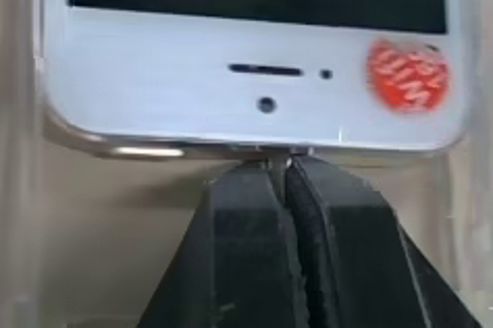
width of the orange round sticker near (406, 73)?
1.0 centimetres.

